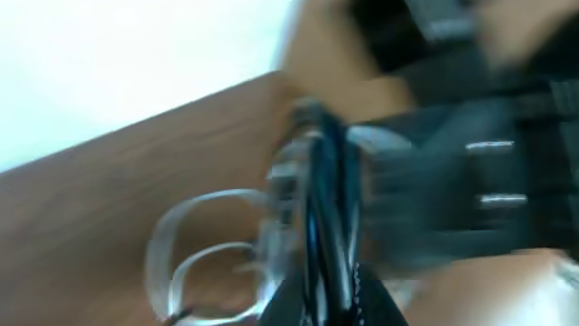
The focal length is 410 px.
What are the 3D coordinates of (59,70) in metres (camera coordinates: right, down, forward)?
(-0.287, -0.117, 0.534)

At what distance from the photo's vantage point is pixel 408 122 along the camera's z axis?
14.9 centimetres

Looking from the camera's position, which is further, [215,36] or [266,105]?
[266,105]

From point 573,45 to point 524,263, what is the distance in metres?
0.72

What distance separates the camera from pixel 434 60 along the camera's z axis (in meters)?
0.17

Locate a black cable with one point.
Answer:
(332, 188)

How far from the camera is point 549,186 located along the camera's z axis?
0.14m

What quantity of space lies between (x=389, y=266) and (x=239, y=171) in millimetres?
606

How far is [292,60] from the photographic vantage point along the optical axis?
1.01 meters

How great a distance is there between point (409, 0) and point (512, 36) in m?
0.72

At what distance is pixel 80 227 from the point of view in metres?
0.53

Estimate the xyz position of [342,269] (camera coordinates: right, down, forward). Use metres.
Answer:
(0.011, 0.021, 0.081)

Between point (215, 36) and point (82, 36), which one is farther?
point (215, 36)

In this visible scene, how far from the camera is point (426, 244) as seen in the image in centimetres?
12.1

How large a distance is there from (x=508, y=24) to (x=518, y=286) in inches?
19.58

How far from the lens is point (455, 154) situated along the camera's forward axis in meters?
0.13

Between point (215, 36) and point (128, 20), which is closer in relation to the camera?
point (128, 20)

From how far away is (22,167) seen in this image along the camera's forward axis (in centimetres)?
57.6
